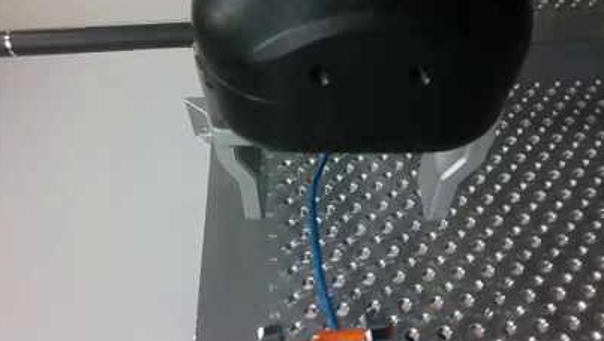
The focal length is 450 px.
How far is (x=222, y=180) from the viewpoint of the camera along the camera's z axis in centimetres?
36.3

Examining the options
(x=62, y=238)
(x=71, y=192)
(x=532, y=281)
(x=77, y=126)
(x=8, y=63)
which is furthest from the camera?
(x=8, y=63)

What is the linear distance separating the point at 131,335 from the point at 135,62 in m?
0.325

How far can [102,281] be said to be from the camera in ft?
1.032

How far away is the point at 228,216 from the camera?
0.338 metres

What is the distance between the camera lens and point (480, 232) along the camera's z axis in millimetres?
322

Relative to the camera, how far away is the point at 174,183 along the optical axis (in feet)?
1.252

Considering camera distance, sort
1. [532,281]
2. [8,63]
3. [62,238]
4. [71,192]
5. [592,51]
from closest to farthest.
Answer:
[532,281]
[62,238]
[71,192]
[592,51]
[8,63]

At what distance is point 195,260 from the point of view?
1.060 feet

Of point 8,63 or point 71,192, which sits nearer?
point 71,192

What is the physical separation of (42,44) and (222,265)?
402 mm

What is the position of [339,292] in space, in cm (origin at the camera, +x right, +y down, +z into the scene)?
(2.4, 8.0, 29.4)

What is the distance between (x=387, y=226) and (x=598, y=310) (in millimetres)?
142

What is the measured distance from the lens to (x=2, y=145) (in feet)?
1.364

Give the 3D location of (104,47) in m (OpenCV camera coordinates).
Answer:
(-0.237, -0.148, 0.559)

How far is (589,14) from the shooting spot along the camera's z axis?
0.510 m

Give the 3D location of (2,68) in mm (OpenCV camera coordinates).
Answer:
(-331, -113, 515)

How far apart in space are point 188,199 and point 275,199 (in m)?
0.074

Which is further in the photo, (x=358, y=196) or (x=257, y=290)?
(x=358, y=196)

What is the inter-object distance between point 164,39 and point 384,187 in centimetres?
35.5

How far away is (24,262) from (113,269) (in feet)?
0.218

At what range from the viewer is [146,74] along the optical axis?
49.2 centimetres
